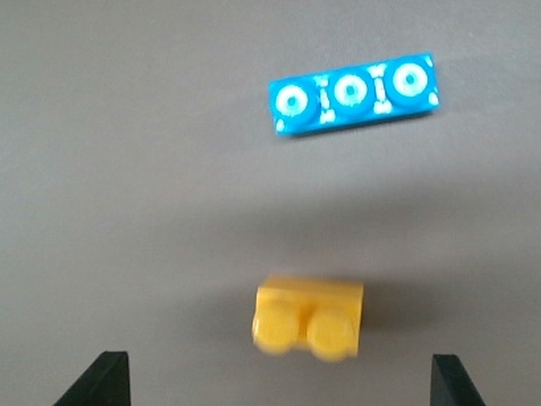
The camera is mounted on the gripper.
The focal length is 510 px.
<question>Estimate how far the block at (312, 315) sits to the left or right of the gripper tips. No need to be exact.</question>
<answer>Right: 1 centimetre.</answer>
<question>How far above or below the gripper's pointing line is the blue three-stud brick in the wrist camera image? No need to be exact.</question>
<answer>Up: 10 centimetres.</answer>
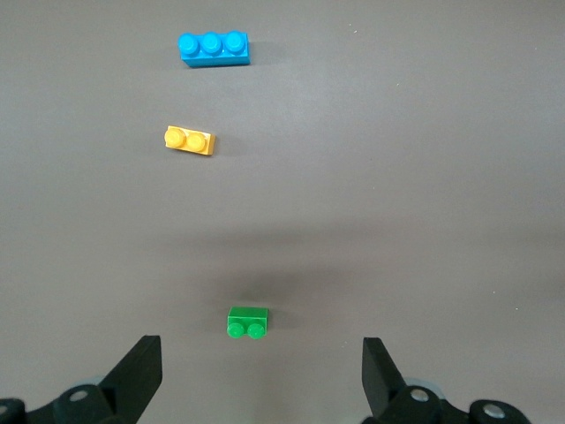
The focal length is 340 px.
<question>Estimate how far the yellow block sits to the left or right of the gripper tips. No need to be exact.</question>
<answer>Left: 14 centimetres.</answer>
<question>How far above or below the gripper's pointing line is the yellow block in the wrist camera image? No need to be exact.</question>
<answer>Up: 14 centimetres.</answer>
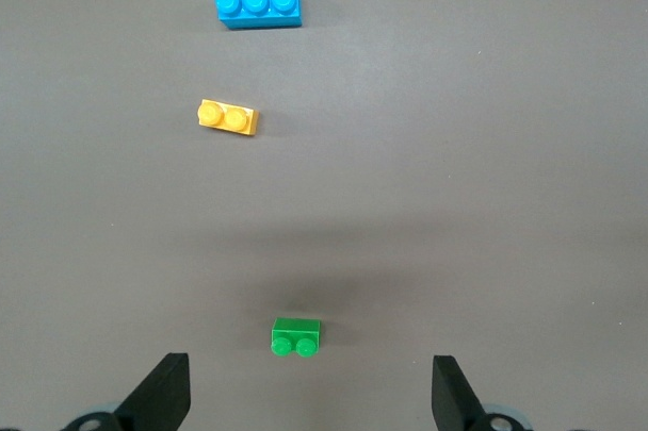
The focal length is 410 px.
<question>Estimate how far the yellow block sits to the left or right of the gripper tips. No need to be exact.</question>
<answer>Left: 13 centimetres.</answer>
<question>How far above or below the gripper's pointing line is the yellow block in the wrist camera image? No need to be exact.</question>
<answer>Up: 14 centimetres.</answer>
